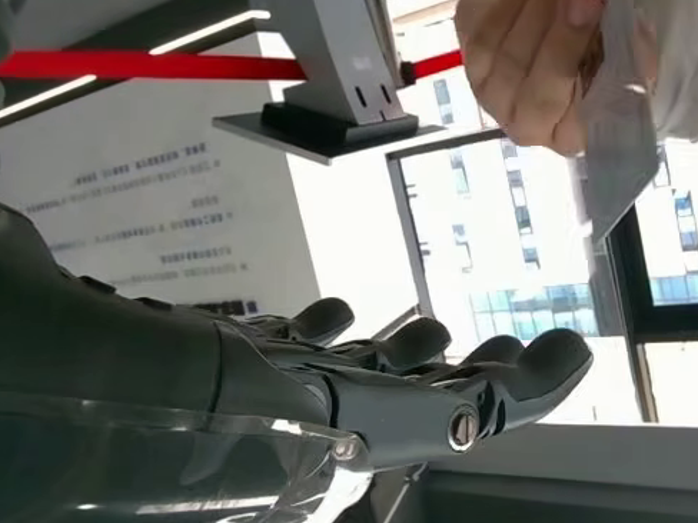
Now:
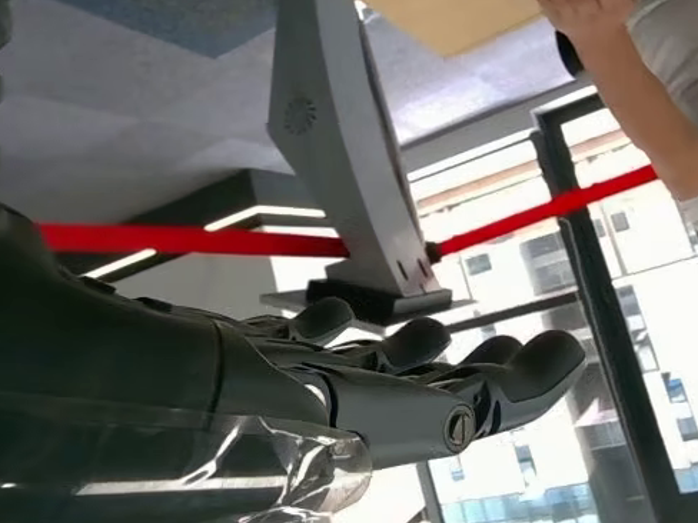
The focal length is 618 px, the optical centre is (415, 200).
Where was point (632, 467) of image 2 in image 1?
[612, 280]
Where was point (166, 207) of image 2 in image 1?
[157, 10]
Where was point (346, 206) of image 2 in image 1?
[303, 29]
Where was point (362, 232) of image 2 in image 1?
[319, 56]
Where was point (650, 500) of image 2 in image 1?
[623, 311]
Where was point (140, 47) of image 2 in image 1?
out of view
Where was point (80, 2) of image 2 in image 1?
out of view
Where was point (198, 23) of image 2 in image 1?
out of view
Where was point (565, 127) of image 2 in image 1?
out of view
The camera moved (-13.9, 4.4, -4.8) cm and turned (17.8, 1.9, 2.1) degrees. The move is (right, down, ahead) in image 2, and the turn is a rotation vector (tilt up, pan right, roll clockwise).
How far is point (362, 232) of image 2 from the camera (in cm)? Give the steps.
Same point in image 1: (319, 56)
Lens distortion: small
Without the rotation = (319, 56) rotated by (-17.8, -1.9, -2.1) degrees = (298, 254)
Shift in x = 298 - 362 = -64 px
Pixels from centre = 298 - 415 = -117 px
Depth = (focal length × move right - pixels from centre × move ahead) / shift = (618 × (-13.9) - (-117) × (-4.8)) / (-64) = (-8590.2 - 561.6) / (-64) = -9151.8 / (-64) = 143.0 cm
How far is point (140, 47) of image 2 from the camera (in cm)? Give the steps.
Same point in image 1: out of view, so can't triangulate
Estimated depth ≈ 201.8 cm
